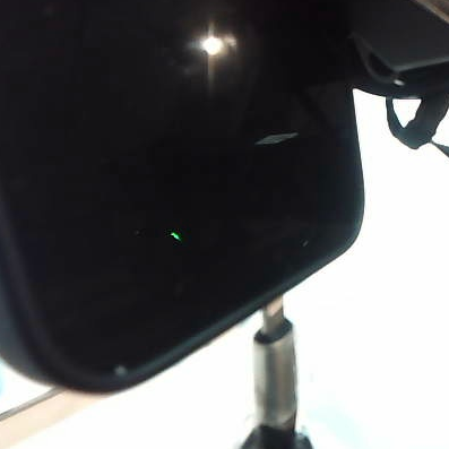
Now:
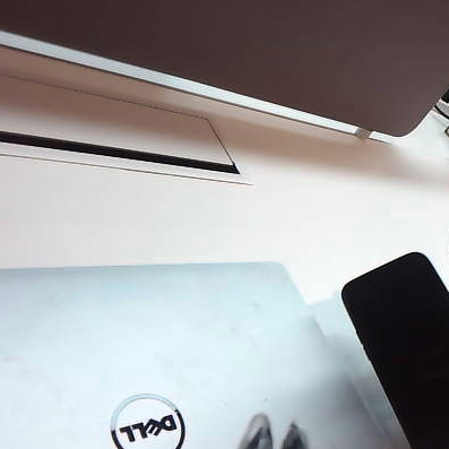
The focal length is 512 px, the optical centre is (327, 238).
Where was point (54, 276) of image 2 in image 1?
out of view
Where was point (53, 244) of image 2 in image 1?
out of view
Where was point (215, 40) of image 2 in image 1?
out of view
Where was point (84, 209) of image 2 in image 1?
out of view
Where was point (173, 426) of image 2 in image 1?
out of view
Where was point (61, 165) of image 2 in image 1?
out of view
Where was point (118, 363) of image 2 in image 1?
out of view
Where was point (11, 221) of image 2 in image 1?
out of view
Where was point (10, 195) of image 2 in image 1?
out of view
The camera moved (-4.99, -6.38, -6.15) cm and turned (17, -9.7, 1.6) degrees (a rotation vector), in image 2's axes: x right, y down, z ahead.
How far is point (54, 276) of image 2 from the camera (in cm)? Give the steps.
Same point in image 1: out of view, so can't triangulate
Depth ≈ 30.9 cm
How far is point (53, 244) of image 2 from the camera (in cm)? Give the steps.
Same point in image 1: out of view, so can't triangulate
Depth ≈ 35.1 cm
